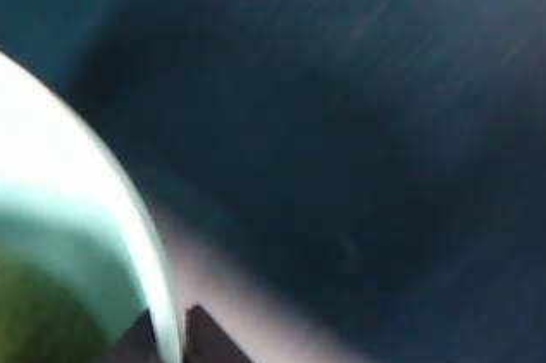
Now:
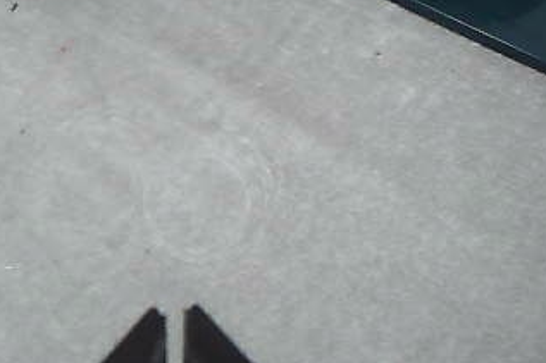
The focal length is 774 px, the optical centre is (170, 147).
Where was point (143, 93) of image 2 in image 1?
out of view
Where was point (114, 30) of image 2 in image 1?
out of view
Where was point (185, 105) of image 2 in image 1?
out of view
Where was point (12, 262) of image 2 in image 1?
out of view
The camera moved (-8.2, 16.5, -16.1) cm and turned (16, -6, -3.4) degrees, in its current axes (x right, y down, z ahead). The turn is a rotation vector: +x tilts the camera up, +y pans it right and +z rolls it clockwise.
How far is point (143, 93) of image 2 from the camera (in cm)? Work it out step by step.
Same point in image 1: out of view, so can't triangulate
Depth ≈ 38.9 cm
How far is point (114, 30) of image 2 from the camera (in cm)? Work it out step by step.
Same point in image 1: out of view, so can't triangulate
Depth ≈ 40.8 cm
